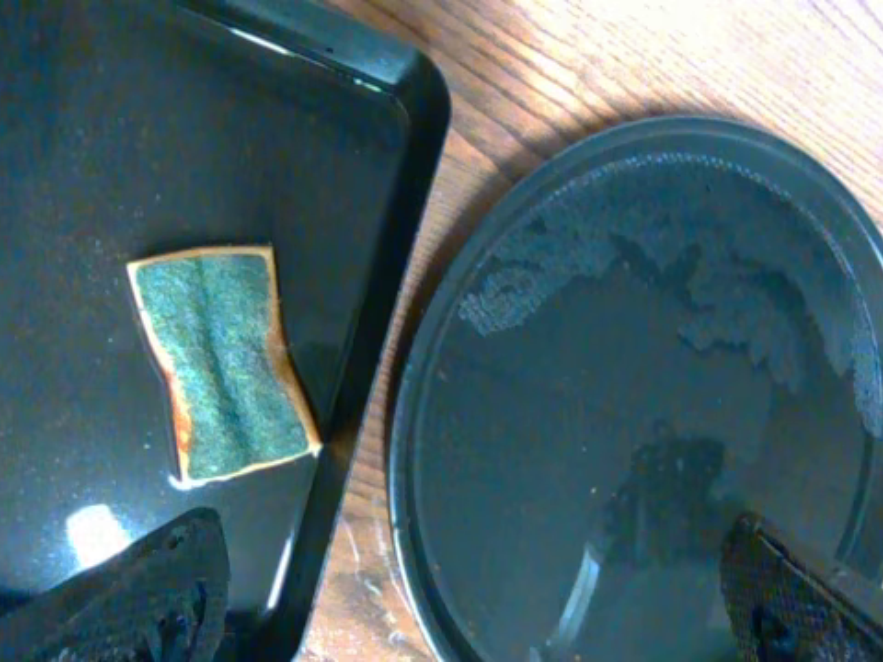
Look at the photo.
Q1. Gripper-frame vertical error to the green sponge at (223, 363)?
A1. Down 4.5 centimeters

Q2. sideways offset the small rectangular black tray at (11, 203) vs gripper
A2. Left 17.8 centimeters

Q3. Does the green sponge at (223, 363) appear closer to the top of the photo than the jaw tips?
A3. Yes

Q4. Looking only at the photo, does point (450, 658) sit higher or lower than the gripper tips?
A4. Lower

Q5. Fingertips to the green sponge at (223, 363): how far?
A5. Approx. 17.8 centimeters

